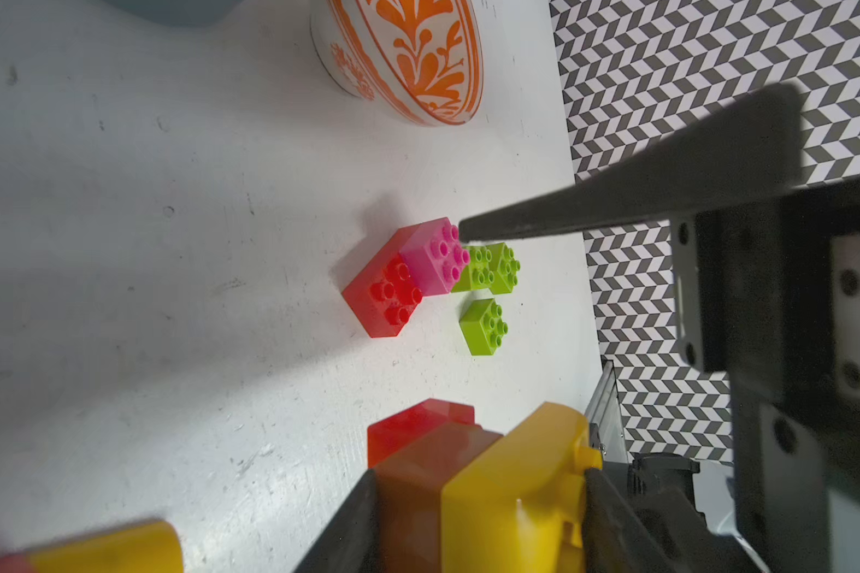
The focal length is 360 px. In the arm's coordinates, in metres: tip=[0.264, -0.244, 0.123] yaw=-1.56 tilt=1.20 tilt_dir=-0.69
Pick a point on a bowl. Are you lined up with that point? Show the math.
Bowl: at (390, 21)
Going straight down, the gripper lands at: (243, 452)
Gap right in the image ≈ 0.029 m
Gap up in the image ≈ 0.227 m
Image right, in the arm's axes = (cos(yaw), sin(yaw)) = (cos(-1.56), sin(-1.56)) = (0.011, -1.000)
Image up, in the arm's axes = (-sin(yaw), cos(yaw)) = (1.000, 0.011)
Move = gap right × image right + gap up × image up = 0.029 × (0.011, -1.000) + 0.227 × (1.000, 0.011) = (0.227, -0.027) m
Goal = tip + move = (0.264, -0.244) + (0.227, -0.027) = (0.491, -0.271) m
Length of the move = √(0.227² + (-0.027)²) = 0.229 m
Lined up (within 0.02 m)? 0.229 ≥ 0.02, so no
